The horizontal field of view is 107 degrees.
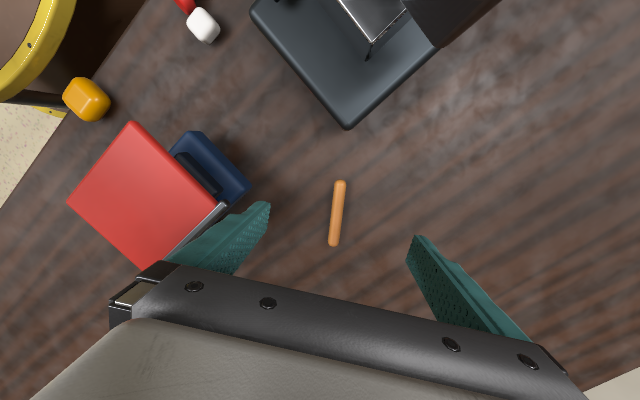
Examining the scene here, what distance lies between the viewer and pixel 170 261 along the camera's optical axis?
0.09m

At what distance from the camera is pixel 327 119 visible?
0.34 m

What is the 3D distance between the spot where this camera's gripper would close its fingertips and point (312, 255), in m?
0.23

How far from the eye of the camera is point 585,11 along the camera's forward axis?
0.948 feet

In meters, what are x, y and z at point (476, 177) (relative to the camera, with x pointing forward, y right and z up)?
(0.349, 0.230, 0.033)

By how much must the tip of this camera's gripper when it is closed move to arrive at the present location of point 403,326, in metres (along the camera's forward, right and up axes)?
(-0.117, 0.009, -0.010)

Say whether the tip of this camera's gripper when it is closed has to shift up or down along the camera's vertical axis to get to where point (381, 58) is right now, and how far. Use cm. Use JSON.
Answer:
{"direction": "up", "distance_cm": 18.4}

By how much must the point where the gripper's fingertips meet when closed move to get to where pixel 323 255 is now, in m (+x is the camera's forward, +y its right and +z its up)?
(0.217, -0.009, -0.069)

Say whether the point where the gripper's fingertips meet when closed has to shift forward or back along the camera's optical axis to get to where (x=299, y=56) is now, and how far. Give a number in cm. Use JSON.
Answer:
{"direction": "forward", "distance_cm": 8.8}

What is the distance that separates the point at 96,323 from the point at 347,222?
0.55m

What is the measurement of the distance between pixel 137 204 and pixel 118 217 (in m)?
0.03

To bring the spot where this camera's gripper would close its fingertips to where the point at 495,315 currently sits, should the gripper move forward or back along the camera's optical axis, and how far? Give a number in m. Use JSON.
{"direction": "back", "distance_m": 0.085}

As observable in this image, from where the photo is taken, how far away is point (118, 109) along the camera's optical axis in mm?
363

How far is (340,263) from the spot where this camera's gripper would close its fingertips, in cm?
23.4

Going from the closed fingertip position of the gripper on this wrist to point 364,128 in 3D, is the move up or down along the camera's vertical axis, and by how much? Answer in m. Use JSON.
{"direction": "up", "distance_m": 0.129}

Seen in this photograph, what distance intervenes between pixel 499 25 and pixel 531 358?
15.40 inches

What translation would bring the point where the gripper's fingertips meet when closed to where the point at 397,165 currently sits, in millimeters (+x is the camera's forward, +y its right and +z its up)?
(169, 101, 76)

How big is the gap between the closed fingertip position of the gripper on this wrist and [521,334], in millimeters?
115

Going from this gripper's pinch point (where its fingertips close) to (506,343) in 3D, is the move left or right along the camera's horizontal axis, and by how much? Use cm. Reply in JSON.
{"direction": "right", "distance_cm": 3.9}

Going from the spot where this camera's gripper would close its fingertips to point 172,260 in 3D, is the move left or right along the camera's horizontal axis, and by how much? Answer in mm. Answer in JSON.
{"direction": "left", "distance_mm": 71}
